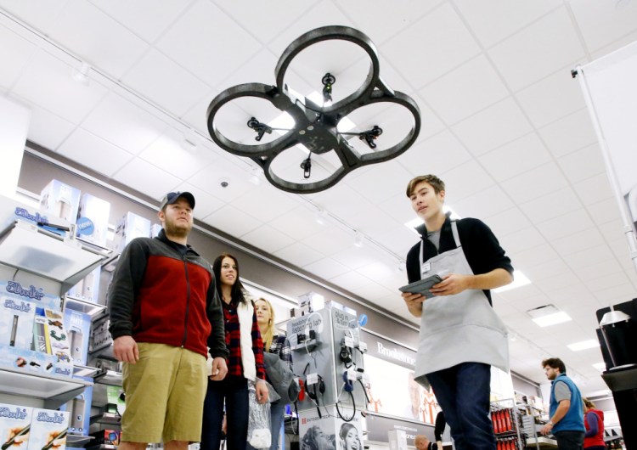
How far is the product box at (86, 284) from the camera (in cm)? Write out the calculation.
Endpoints: (96, 267), (95, 303)
Physical size ≈ 28.2 cm
Size in the image = sqrt((96 - 95)^2 + (303 - 267)^2) = 36 px
Focal length ≈ 500 px
Depth = focal length * physical size / size in the image = 500 * 28.2 / 36 = 391.7 cm
